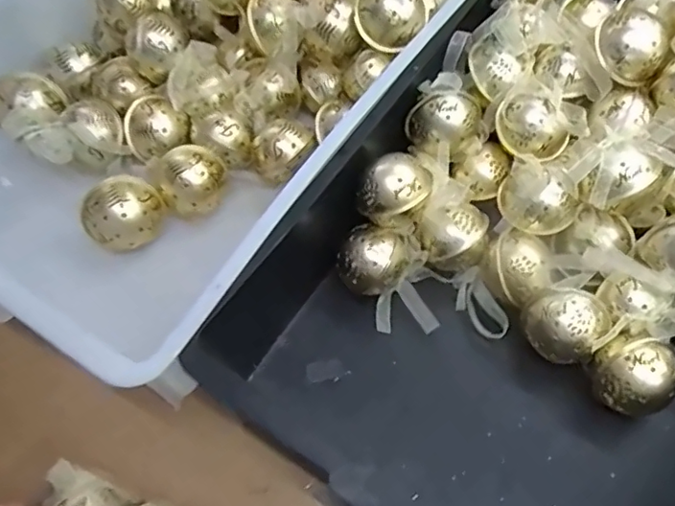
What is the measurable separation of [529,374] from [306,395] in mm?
171

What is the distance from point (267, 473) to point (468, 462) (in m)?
0.140

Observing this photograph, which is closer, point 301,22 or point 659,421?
point 659,421

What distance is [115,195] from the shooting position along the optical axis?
1.445 feet

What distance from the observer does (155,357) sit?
32.5cm

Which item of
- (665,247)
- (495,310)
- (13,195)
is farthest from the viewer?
(13,195)

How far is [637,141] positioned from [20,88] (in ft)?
1.616

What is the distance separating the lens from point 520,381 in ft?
1.369

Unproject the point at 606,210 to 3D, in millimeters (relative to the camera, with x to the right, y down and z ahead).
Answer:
(204, -32, 412)

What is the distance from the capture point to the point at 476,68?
46.0 cm

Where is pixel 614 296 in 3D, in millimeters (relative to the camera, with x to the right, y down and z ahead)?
(205, 32, 401)

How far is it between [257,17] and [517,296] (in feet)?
1.053

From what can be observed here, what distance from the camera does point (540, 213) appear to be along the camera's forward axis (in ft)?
1.353

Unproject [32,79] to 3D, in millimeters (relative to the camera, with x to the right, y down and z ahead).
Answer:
(-256, -146, 492)

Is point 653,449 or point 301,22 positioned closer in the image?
point 653,449

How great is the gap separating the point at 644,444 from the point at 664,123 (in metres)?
0.240

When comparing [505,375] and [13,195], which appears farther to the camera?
[13,195]

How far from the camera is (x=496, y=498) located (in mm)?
371

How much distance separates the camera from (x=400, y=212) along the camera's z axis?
15.73 inches

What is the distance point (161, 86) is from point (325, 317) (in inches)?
9.74

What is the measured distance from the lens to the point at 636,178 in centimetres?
38.5

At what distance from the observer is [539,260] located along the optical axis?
0.406 meters

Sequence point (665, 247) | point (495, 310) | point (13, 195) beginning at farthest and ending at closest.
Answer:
point (13, 195) > point (495, 310) > point (665, 247)
